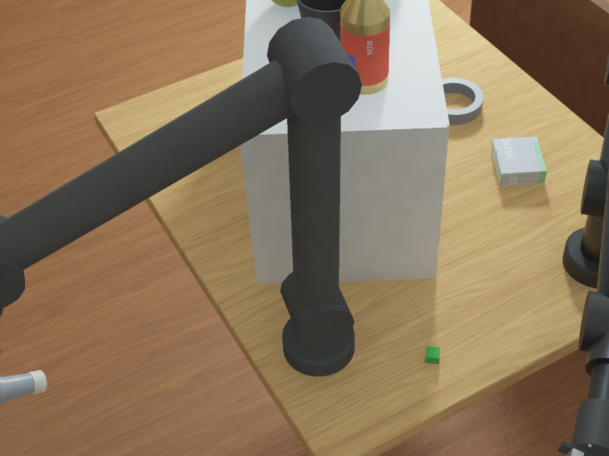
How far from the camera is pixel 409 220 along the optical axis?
1.393 meters

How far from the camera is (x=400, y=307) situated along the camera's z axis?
1.452m

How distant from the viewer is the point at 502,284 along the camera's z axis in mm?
1474

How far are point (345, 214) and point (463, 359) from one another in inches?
10.47

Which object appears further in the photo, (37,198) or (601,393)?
(37,198)

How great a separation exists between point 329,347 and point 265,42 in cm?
44.9

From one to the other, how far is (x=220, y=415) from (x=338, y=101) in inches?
47.13

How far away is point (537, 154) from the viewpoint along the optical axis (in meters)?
1.623

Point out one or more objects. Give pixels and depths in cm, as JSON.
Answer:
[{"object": "block", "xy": [432, 355], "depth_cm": 137.3}]

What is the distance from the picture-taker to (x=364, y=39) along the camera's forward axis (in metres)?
1.251

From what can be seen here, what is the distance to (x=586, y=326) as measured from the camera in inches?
48.15

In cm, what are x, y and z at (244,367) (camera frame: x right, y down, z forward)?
(-13.3, 31.0, 216.1)

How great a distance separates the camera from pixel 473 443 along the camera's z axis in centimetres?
200.6

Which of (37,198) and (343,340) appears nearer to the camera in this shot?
(343,340)

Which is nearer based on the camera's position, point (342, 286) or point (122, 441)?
point (342, 286)

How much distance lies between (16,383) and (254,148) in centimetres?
43.9

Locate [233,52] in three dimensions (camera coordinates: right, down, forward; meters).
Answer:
(-0.216, -0.532, 2.953)

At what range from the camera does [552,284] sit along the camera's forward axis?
4.822 feet
